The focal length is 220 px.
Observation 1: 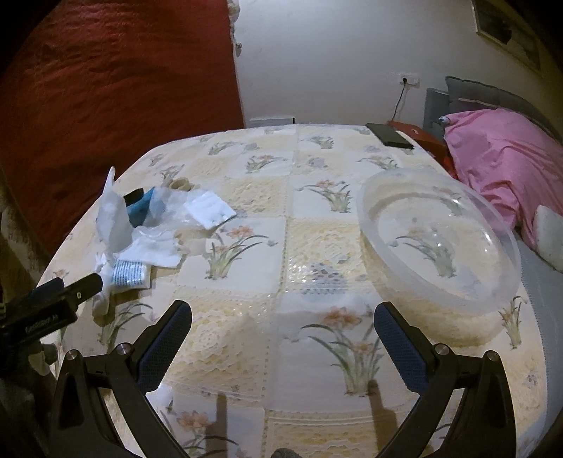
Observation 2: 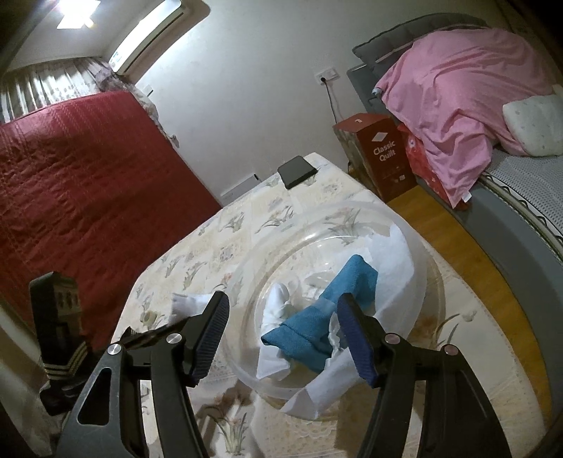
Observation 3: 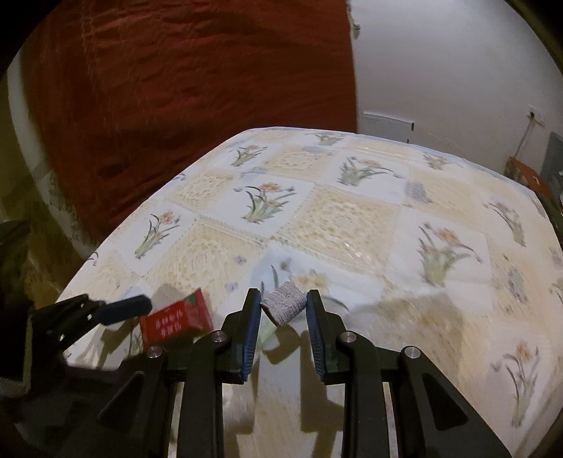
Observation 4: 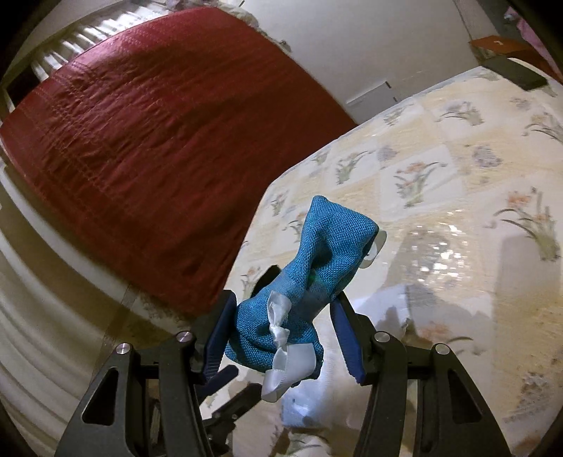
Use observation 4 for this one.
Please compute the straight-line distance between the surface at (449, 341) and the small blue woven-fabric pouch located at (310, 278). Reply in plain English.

Straight-line distance, the surface at (449, 341) to the small blue woven-fabric pouch located at (310, 278): 0.125 metres.

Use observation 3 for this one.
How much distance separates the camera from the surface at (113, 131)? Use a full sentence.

The z-distance from the camera to the surface at (113, 131) is 0.357 metres.

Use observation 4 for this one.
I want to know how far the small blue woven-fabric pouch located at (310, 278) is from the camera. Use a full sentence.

In camera coordinates, the small blue woven-fabric pouch located at (310, 278) has a depth of 0.102 metres.

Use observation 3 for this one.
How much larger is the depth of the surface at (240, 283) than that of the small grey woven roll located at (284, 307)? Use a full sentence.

Relative to the camera, the surface at (240, 283) is deeper than the small grey woven roll located at (284, 307) by 0.059 metres.

